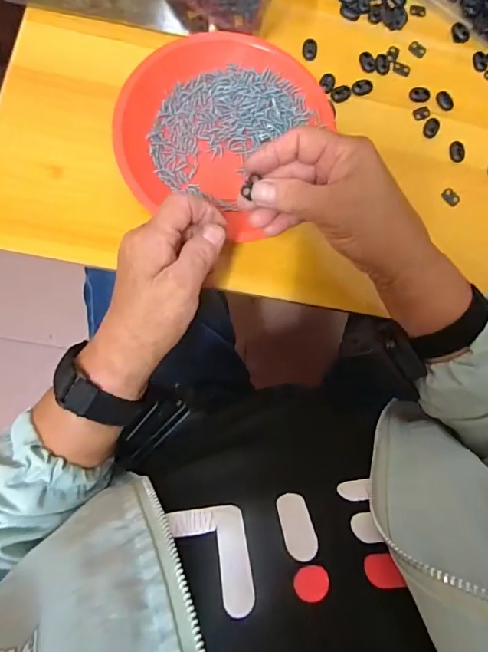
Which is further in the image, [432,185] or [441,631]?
[432,185]

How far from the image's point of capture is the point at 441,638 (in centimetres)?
17.2

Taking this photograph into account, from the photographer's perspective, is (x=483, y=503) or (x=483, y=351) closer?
(x=483, y=503)

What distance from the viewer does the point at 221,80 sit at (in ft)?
1.296

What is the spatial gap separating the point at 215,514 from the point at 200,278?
0.137m

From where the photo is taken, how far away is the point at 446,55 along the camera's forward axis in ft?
1.377

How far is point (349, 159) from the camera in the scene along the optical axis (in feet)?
0.860

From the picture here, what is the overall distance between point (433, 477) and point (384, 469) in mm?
32

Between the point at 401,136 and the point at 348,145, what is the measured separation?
197mm

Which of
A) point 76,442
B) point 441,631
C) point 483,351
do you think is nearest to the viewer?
point 441,631

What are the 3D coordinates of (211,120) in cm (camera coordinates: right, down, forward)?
(-3.0, -19.5, 39.5)

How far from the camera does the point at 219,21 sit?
15.84 inches

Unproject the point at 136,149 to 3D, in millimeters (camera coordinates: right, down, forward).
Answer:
(-94, -157, 378)

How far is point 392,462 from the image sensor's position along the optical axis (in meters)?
0.266

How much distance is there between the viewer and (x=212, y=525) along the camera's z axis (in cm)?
23.2

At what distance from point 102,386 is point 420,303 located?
0.216 m

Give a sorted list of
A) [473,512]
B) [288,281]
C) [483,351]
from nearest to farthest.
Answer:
[473,512] < [483,351] < [288,281]

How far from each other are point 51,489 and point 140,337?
0.362ft

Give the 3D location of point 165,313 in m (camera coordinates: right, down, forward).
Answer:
(-0.049, -0.010, 0.281)

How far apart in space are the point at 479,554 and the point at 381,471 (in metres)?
0.059

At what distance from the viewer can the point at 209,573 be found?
0.213 meters

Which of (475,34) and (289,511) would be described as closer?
(289,511)

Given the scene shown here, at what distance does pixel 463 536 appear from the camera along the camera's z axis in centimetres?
21.8
